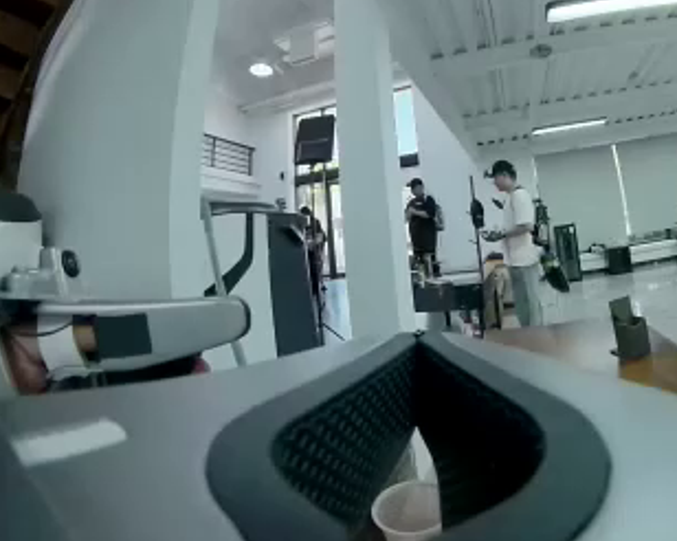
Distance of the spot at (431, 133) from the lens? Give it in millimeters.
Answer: About 4367mm.
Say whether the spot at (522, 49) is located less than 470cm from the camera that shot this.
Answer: Yes.
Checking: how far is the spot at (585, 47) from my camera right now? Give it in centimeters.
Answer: About 192.4cm.
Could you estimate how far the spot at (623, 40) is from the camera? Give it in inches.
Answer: About 67.9in.
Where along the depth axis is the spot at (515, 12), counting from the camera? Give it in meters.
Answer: About 1.870m.
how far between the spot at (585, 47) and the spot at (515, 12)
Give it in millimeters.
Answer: About 794mm.
